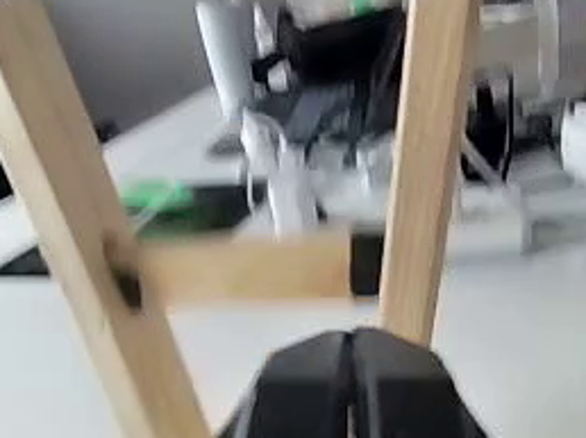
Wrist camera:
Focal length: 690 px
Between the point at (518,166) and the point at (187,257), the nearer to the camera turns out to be the point at (187,257).
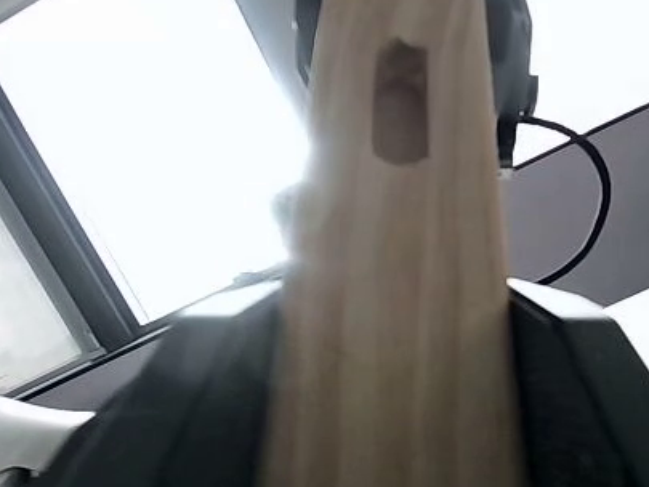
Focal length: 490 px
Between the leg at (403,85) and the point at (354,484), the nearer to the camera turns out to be the point at (354,484).
